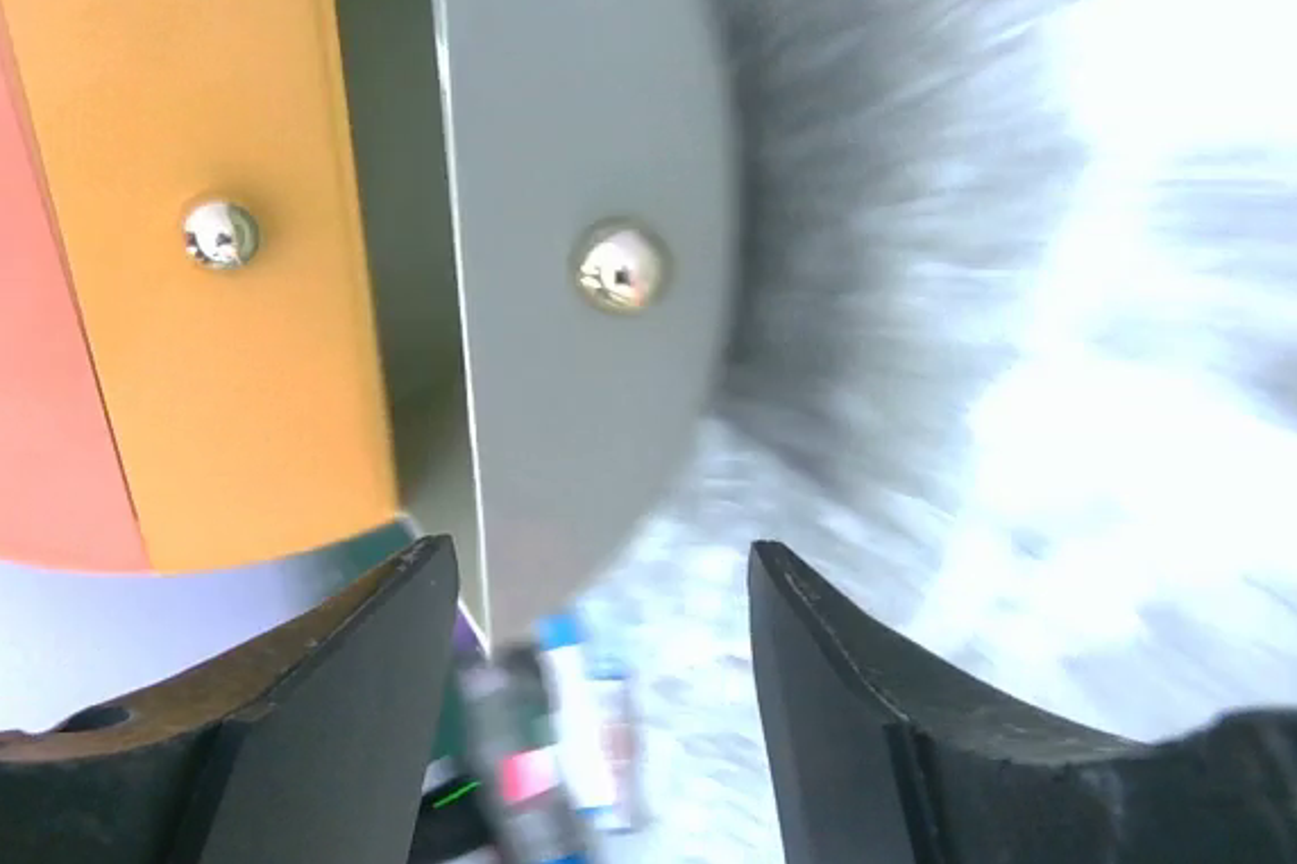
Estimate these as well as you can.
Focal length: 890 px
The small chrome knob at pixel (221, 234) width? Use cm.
2 cm
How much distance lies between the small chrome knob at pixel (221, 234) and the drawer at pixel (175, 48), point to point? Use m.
0.05 m
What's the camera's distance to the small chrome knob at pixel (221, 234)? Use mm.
235 mm
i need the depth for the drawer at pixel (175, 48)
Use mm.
222 mm
